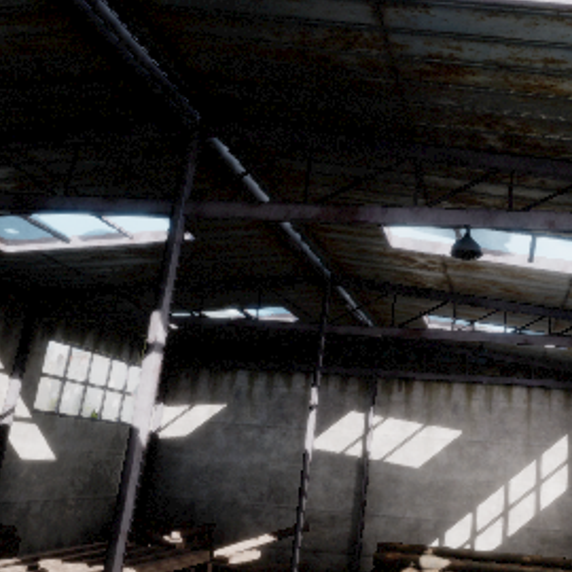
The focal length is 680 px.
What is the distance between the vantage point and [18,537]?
1827 cm

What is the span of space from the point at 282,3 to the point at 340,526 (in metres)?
20.0

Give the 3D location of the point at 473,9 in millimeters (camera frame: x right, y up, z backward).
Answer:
(1770, 2617, -6146)

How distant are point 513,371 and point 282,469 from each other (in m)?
8.86

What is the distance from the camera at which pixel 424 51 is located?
7.03 meters

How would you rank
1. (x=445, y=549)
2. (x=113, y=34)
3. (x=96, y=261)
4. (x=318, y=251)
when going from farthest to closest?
(x=445, y=549) > (x=96, y=261) > (x=318, y=251) > (x=113, y=34)

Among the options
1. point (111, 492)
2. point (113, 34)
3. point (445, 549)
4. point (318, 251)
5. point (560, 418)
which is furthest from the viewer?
point (111, 492)

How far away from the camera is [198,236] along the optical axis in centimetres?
1519

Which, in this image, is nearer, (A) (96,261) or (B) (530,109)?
(B) (530,109)

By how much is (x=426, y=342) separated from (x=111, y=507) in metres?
11.8

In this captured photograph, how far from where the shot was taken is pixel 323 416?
24662 millimetres

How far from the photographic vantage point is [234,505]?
81.3 ft

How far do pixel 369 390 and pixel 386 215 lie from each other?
1622 cm

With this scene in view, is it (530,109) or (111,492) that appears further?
(111,492)

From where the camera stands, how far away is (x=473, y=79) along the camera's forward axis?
7253 mm

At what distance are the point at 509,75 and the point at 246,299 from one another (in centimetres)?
1401

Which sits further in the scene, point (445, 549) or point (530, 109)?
point (445, 549)

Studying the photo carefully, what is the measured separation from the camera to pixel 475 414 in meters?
23.0

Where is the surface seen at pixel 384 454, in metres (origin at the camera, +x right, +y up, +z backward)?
(3.52, -5.90, -23.62)

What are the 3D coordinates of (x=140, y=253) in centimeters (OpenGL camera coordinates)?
(-313, 76, -1646)

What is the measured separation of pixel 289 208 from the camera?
9.41 m

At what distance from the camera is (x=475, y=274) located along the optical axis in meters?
14.5

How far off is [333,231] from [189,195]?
456 centimetres
